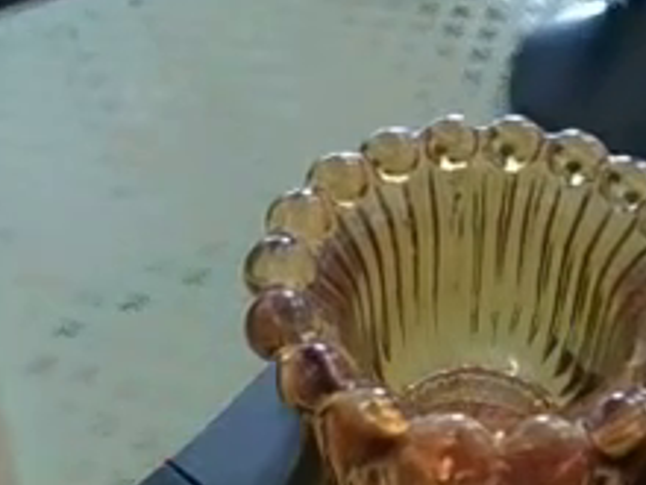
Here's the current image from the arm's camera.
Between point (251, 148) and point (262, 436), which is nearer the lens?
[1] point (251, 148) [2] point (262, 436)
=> [2] point (262, 436)
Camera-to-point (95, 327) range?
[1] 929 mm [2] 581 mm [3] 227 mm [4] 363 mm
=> [3] 227 mm
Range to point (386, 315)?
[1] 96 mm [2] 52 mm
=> [1] 96 mm
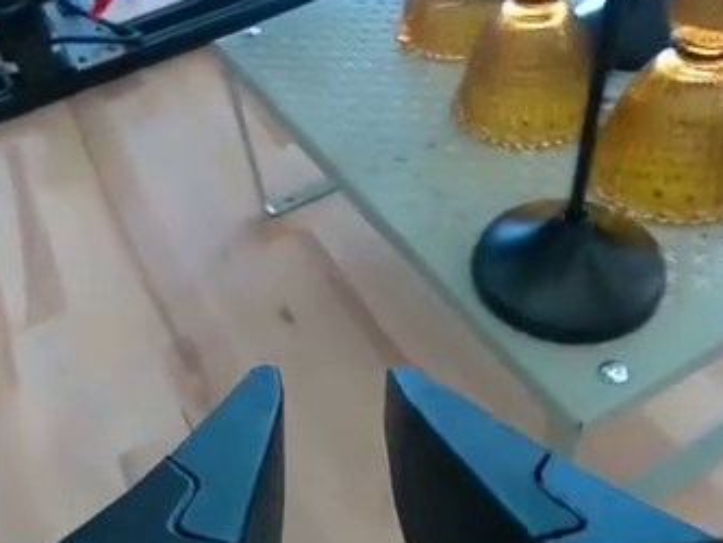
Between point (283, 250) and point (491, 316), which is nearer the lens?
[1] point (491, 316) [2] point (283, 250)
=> [1] point (491, 316)
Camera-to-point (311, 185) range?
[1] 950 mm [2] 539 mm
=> [2] 539 mm
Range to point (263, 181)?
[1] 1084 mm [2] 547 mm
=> [2] 547 mm
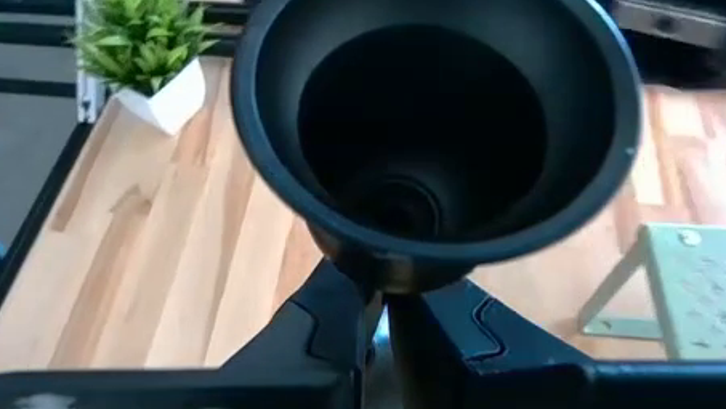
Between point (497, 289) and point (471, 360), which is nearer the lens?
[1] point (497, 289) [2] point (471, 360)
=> [2] point (471, 360)
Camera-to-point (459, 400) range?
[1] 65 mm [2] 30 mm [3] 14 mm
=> [1] 65 mm
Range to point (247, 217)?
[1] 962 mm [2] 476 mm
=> [2] 476 mm
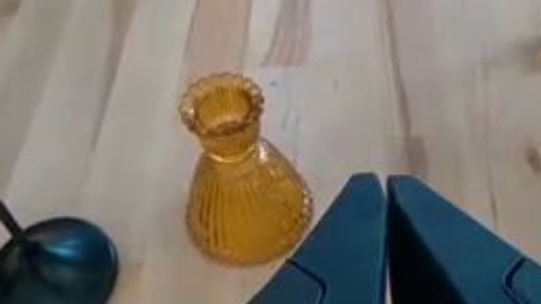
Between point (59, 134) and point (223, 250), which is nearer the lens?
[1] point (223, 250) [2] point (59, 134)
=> [1] point (223, 250)
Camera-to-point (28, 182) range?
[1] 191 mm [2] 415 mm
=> [2] 415 mm
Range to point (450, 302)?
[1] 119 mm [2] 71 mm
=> [2] 71 mm
